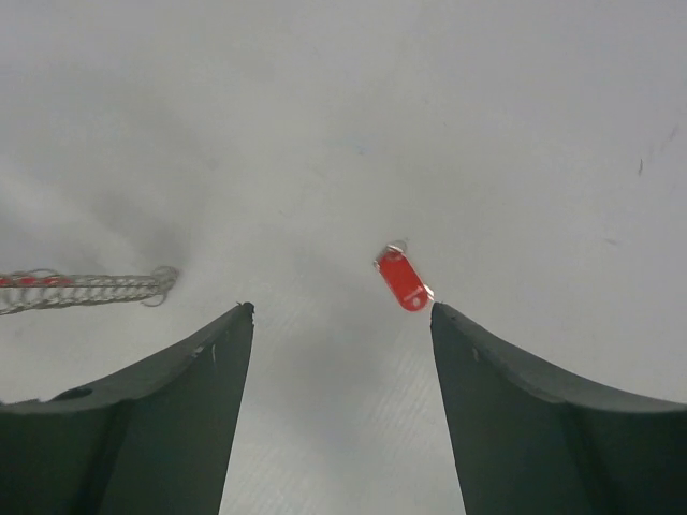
The photo places the red-tagged key at (403, 279) at a depth of 31.2 cm.
From point (293, 99) to the red-tagged key at (403, 279) it is 17.0 cm.
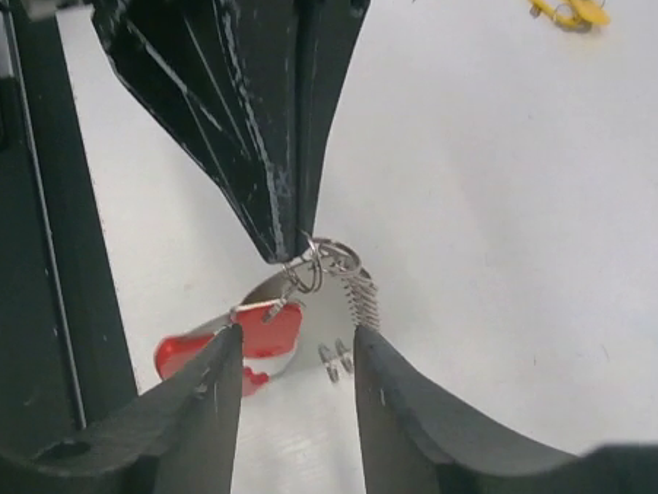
The photo places point (607, 408) at a depth of 32.6 cm.
From point (152, 455) to point (396, 118) it is 36.6 cm.
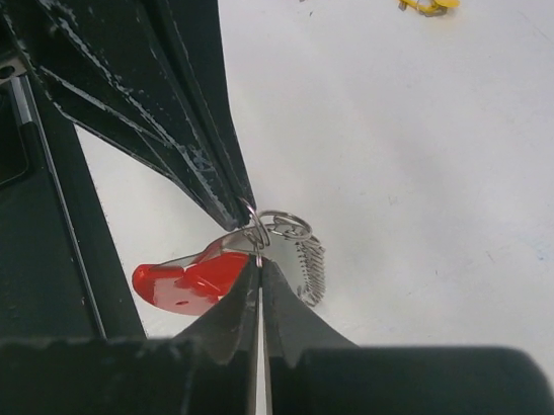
The photo places point (74, 371) at a depth of 3.1 cm.
From point (400, 234) to point (95, 328) it is 25.8 cm.
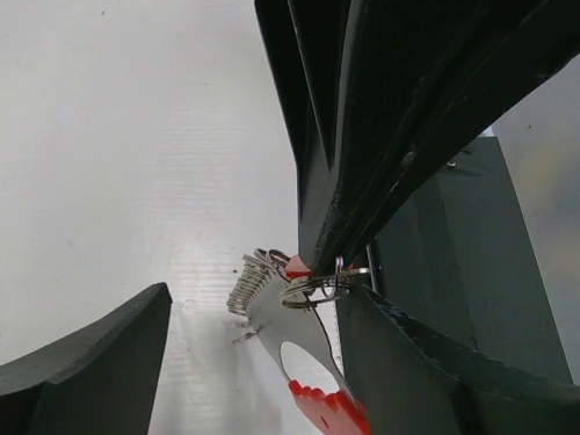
The photo places point (86, 331) at a depth of 10.0 cm.
From point (86, 331) to point (190, 311) it is 21.2 cm.
